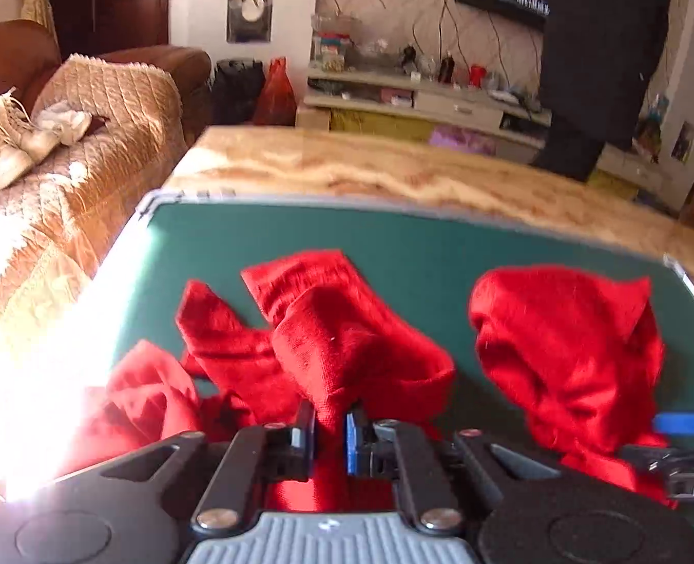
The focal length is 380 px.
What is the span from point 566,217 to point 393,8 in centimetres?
173.5

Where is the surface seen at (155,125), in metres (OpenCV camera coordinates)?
(-0.525, -0.448, 0.918)

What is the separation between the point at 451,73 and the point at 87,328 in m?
2.12

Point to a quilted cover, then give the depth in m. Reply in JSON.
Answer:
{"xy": [44, 224], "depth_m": 0.554}

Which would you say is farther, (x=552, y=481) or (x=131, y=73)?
(x=131, y=73)

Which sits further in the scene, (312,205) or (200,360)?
(312,205)

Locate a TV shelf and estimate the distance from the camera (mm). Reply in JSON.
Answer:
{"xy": [429, 96], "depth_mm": 1782}

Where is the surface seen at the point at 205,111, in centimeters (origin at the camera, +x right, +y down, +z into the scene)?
(-53.8, -67.5, 132.4)

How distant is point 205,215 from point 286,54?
1789mm

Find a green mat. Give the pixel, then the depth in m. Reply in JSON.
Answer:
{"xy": [429, 245], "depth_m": 0.430}

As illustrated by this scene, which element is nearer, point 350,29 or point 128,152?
point 128,152

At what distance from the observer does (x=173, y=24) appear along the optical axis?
63.68 inches

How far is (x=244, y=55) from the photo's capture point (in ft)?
5.78

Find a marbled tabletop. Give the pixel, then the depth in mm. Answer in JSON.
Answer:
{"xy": [378, 168], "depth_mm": 607}

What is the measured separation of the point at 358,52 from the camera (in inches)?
67.33

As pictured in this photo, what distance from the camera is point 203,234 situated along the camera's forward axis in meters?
0.39

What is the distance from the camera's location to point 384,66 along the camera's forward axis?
177.7 centimetres

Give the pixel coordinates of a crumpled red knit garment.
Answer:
[341,338]

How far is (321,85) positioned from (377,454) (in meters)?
2.00

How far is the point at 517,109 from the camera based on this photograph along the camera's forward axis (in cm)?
181.6

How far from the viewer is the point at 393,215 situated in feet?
1.52

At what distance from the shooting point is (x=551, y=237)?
502 mm
